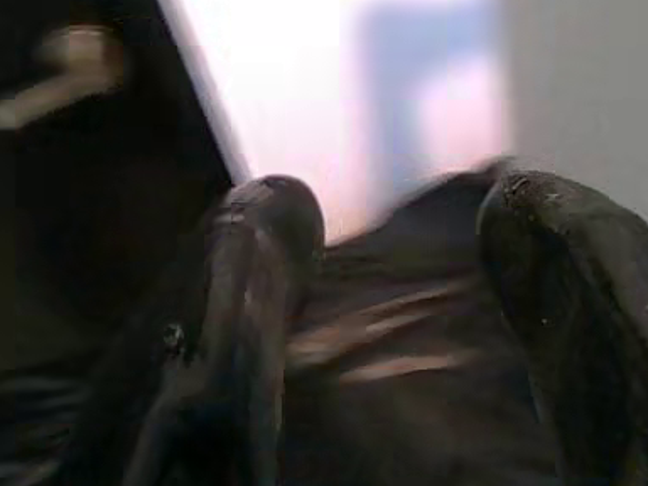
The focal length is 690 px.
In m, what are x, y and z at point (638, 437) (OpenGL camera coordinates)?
(0.029, -0.018, -0.063)

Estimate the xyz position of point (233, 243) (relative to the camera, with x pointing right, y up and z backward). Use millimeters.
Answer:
(-10, 0, -78)

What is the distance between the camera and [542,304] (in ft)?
0.265

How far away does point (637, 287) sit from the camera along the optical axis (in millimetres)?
67

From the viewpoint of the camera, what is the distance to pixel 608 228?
74mm

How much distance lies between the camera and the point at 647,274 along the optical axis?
0.068 m

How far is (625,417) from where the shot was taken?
0.065 metres

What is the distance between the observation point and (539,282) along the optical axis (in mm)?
81

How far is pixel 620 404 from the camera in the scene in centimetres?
6.5

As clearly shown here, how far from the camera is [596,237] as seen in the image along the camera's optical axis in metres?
0.073

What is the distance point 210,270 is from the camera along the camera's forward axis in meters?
0.073
